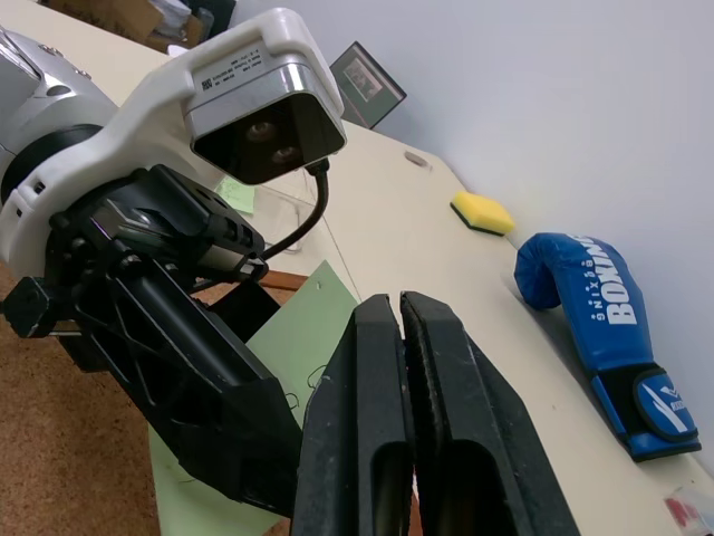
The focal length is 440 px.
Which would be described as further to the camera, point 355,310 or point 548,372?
point 548,372

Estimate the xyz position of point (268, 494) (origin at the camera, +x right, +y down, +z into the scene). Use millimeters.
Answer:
(-18, 51, 96)

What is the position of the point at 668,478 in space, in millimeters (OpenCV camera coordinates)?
(327, 219, 444)

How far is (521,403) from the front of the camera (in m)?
0.067

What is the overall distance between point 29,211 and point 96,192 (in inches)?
0.69

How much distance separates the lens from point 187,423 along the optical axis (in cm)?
9.9

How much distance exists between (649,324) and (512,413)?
2.097 feet

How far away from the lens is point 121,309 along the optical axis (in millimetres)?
110

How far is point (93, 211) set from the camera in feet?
0.386

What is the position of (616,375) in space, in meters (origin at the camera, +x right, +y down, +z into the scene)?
(0.292, 0.121, 0.477)

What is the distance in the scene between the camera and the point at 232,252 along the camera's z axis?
0.138 m

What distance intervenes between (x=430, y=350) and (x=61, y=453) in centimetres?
19.1

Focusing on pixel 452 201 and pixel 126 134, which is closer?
pixel 126 134

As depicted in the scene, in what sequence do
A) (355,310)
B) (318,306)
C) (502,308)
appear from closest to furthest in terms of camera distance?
(355,310) < (318,306) < (502,308)

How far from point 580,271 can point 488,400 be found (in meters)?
0.535

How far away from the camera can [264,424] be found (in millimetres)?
94

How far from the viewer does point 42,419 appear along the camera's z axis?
0.192m

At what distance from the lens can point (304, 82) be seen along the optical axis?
118 millimetres

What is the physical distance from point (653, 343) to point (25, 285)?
67.5 centimetres

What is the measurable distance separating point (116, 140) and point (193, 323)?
2.34 inches

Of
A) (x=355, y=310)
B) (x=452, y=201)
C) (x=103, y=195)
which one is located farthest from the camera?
(x=452, y=201)

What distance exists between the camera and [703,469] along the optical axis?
0.495 m

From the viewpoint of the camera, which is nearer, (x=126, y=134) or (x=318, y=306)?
(x=126, y=134)
